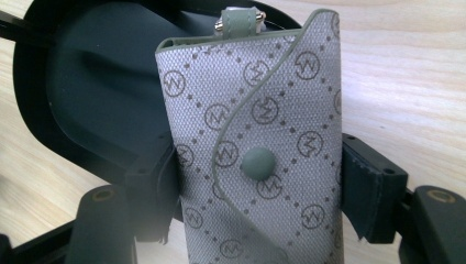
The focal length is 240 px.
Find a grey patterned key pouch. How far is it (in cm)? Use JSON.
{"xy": [251, 83], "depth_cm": 7.0}
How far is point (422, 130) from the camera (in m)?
0.139
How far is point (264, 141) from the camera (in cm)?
7.3
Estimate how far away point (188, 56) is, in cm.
7.0
